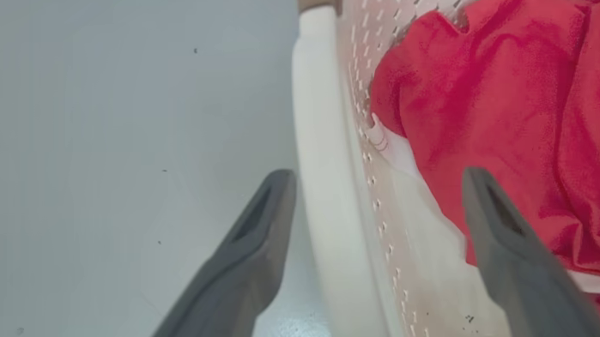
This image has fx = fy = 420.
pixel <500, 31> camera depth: 19 cm
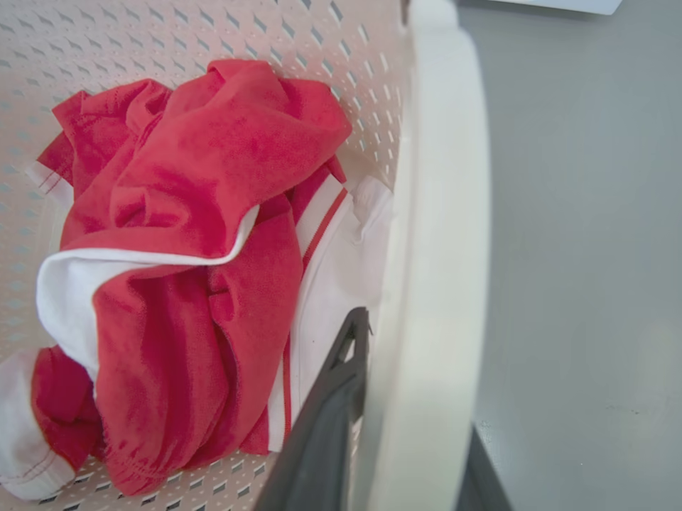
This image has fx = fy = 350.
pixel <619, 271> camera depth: 34 cm
